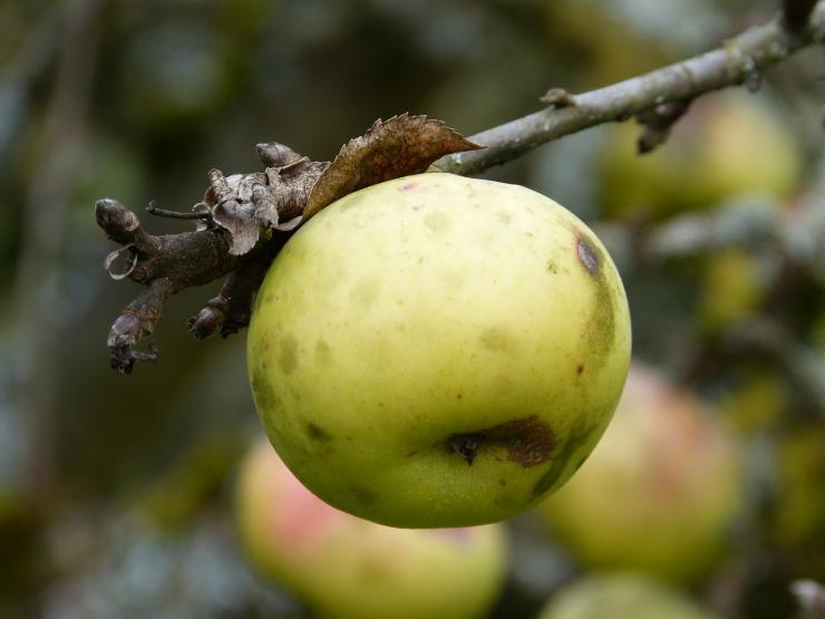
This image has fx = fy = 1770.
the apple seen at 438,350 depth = 11.5 inches
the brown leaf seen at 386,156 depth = 12.9 inches
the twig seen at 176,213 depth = 11.8 inches
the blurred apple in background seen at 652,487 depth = 22.8 inches
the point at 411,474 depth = 12.1 inches
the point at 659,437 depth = 23.2 inches
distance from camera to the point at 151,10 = 31.5 inches
